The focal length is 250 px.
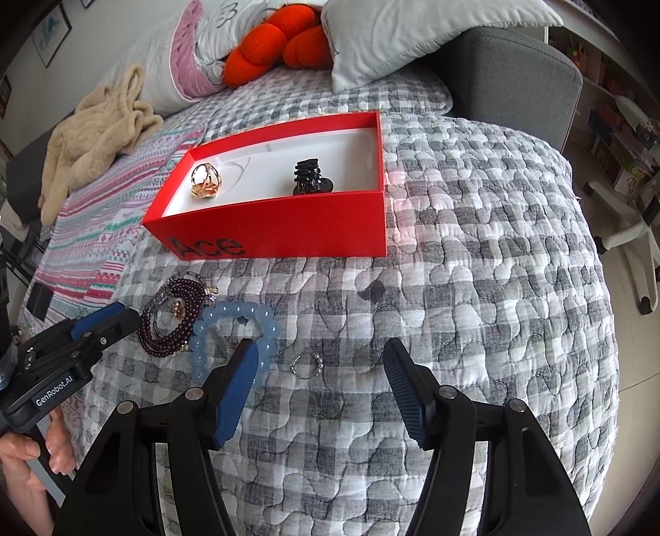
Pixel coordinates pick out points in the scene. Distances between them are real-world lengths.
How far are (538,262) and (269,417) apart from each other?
20.5 centimetres

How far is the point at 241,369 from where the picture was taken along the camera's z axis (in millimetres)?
93

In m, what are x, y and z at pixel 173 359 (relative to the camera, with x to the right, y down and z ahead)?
(-0.111, 0.060, 0.159)

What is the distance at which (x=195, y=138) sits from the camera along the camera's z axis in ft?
1.296

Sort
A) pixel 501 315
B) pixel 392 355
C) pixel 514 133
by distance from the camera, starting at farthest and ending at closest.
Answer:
pixel 514 133 > pixel 501 315 > pixel 392 355

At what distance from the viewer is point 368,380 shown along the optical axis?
127 millimetres

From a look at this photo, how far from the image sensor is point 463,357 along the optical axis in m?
0.121

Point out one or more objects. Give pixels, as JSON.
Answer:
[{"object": "beige throw", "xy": [95, 136]}, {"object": "orange cushion", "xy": [272, 45]}, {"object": "dark red bead bracelet", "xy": [173, 317]}, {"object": "small silver ring", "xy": [307, 363]}, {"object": "light blue bead bracelet", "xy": [230, 329]}, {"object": "gold ring", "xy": [206, 181]}]

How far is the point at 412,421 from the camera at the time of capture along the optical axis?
0.072m

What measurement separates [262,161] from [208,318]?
13.0 cm

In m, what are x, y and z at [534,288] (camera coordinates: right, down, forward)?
(0.142, 0.007, 0.126)

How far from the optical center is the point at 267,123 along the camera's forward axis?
317mm

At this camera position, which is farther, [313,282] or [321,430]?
[313,282]

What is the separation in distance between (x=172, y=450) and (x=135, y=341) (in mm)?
178

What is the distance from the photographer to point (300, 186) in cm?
14.4

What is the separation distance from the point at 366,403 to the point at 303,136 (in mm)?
192

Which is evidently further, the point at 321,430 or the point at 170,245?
the point at 170,245

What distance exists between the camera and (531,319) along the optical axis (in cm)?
11.7
